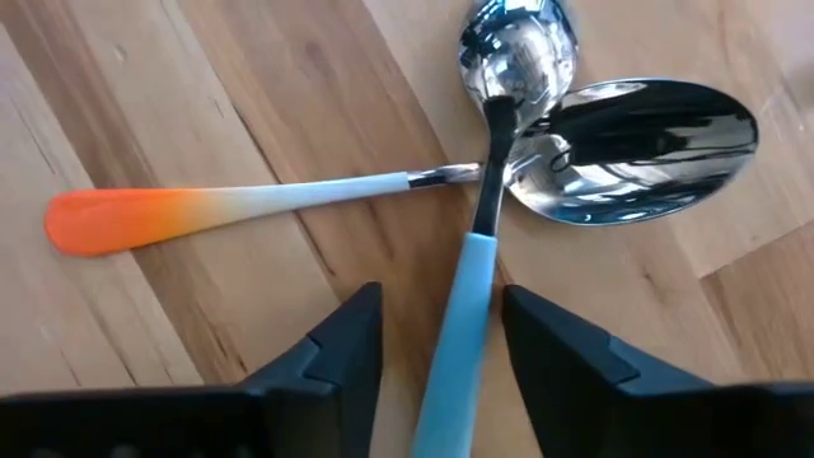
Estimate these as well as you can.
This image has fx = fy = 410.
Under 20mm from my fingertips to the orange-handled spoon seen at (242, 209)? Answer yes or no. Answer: no
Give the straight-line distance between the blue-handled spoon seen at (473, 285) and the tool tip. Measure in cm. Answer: 1.8cm
